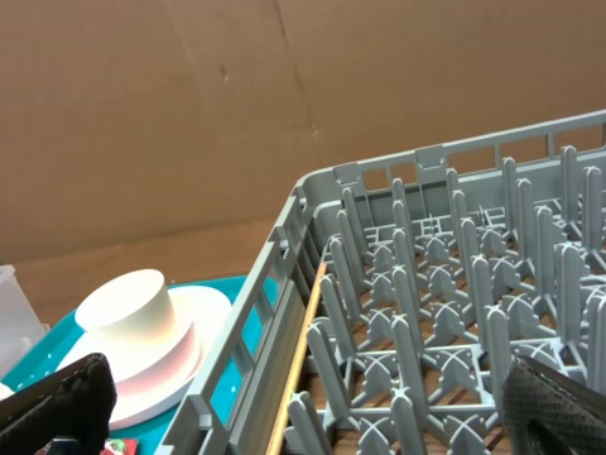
Looking at the image, is the dish rack located at x=539, y=259 situated on the gripper's left or right?
Right.

how far forward along the gripper's pointing direction is the dish rack located at x=539, y=259 relative to the finger tips
0.211 metres.

